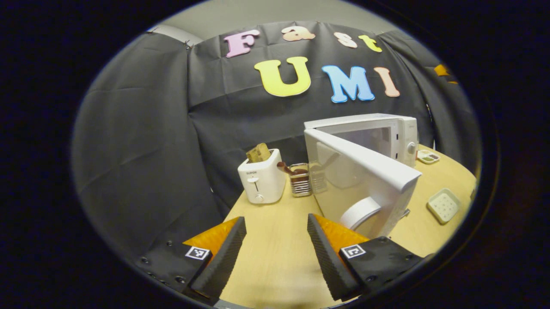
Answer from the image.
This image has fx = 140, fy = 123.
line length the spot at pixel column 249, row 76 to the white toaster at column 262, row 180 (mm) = 734
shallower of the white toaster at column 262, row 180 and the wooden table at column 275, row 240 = wooden table
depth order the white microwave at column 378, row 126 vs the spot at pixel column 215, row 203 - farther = spot at pixel column 215, row 203
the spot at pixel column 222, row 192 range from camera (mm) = 898
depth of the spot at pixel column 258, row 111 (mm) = 765
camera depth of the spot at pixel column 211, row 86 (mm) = 727
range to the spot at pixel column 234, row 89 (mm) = 739
